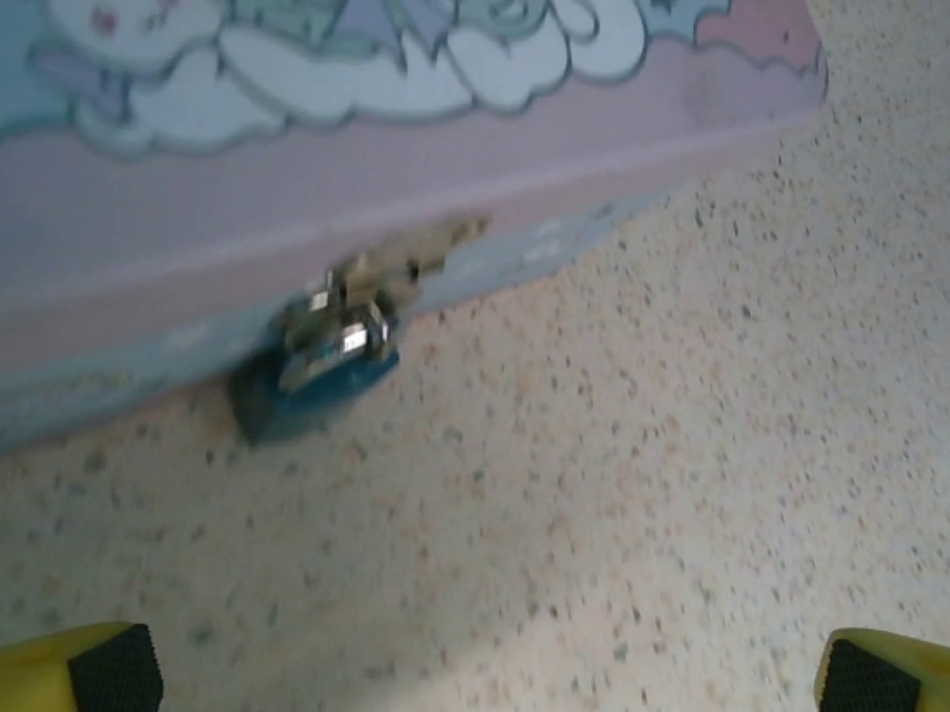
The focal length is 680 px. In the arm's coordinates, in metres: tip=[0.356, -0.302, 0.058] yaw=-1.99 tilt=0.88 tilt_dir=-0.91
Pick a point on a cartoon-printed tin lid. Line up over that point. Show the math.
Cartoon-printed tin lid: at (189, 151)
Where the gripper would land: (369, 646)
Offset right in the image ≈ -0.046 m
Offset up in the image ≈ 0.045 m
Image right, in the arm's axes = (cos(yaw), sin(yaw)) = (cos(-1.99), sin(-1.99)) = (-0.407, -0.913)
Image up, in the arm's axes = (-sin(yaw), cos(yaw)) = (0.913, -0.407)
Move = offset right × image right + offset up × image up = -0.046 × (-0.407, -0.913) + 0.045 × (0.913, -0.407) = (0.060, 0.024) m
Target = tip + move = (0.356, -0.302) + (0.060, 0.024) = (0.416, -0.278) m
Length of the move = √(0.060² + 0.024²) = 0.065 m
Lined up before the move (within 0.02 m)? 0.065 ≥ 0.02, so no
